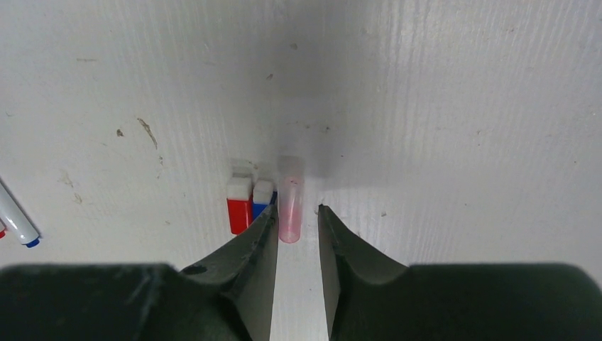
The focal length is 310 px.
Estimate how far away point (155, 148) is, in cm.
16.1
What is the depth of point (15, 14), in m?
0.132
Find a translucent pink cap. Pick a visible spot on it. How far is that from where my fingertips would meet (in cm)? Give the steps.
Where the fingertips would meet: pixel (299, 210), depth ≈ 14.9 cm
Translucent pink cap: pixel (291, 181), depth ≈ 15.8 cm
Forward = object depth − fingertip depth = 15.8 − 14.9 = 0.9 cm
Right of the fingertips ≈ -0.4 cm
Down from the fingertips ≈ -1.4 cm
Distance = √(forward² + right² + down²) = √(0.9² + (-0.4)² + (-1.4)²) = 1.7 cm
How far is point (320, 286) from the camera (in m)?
0.204
